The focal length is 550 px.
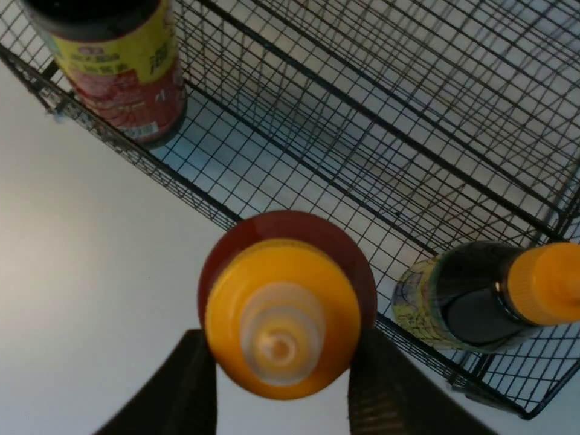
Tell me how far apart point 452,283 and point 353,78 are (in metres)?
0.218

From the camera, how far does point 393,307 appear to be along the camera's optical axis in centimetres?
37.5

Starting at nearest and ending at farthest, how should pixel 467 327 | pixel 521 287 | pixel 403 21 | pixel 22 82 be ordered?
pixel 521 287, pixel 467 327, pixel 22 82, pixel 403 21

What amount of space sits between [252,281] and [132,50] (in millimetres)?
187

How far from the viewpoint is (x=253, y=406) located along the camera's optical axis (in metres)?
0.389

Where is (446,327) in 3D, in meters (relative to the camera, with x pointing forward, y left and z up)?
(0.277, -0.078, -0.055)

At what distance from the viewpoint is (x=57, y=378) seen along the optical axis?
384 mm

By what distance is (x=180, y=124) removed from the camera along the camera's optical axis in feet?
1.226

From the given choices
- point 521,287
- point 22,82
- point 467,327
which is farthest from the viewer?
point 22,82

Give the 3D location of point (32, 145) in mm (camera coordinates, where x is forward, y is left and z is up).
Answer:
(414, 197, 55)

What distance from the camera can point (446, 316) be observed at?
275mm

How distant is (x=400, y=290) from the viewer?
0.355 m

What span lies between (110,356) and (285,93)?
0.238m

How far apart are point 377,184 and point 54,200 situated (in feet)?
0.806

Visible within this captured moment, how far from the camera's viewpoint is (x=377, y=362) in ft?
0.316

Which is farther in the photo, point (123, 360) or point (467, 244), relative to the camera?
point (123, 360)

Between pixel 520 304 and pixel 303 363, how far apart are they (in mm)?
165

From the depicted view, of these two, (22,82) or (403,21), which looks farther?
(403,21)

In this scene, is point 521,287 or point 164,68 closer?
point 521,287

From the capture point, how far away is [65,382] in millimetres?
384

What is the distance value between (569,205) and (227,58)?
0.284m

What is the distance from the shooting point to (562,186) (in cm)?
43.2

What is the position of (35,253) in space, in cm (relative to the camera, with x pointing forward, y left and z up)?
(39.9, 18.8, -2.7)
